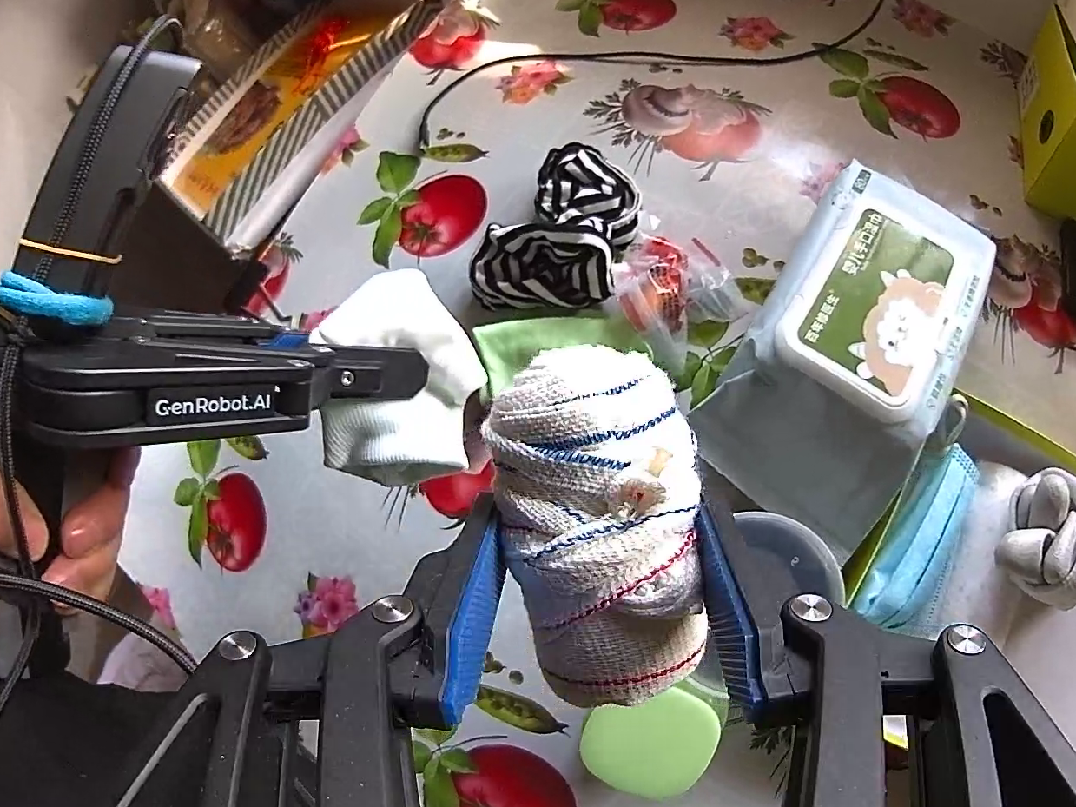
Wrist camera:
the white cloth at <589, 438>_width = 40 mm
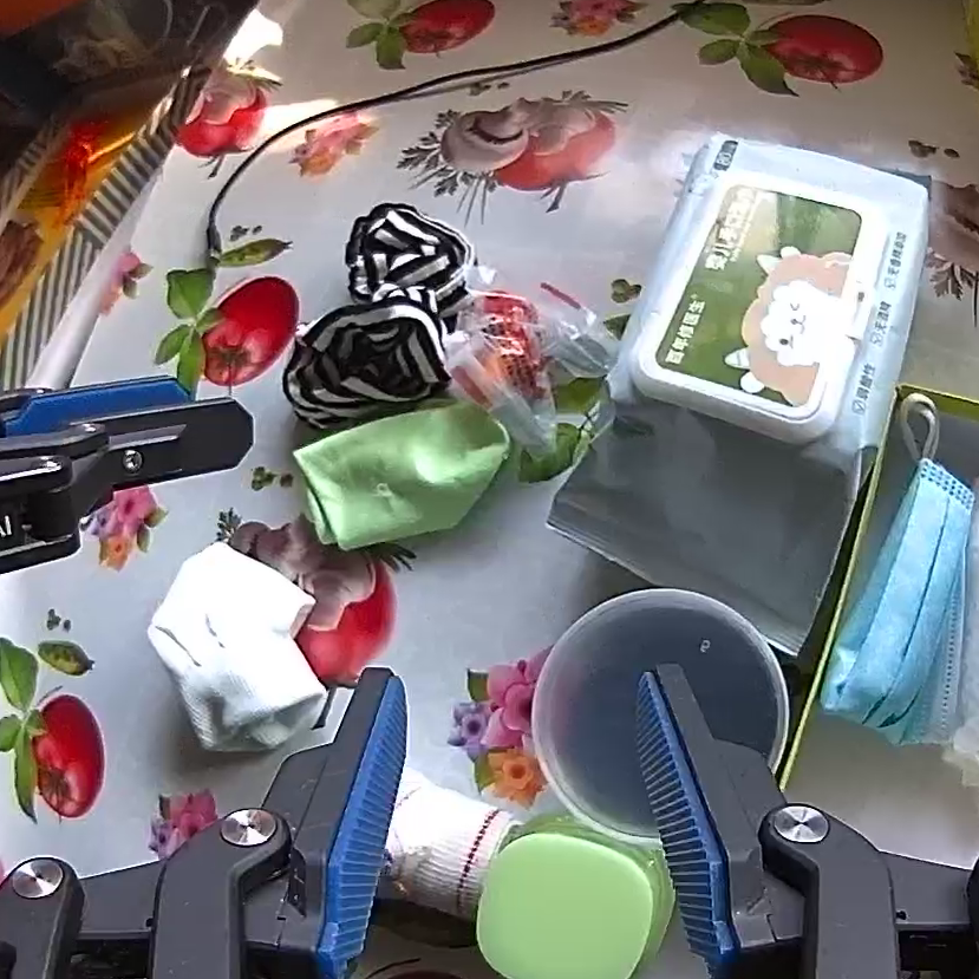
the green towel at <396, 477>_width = 48 mm
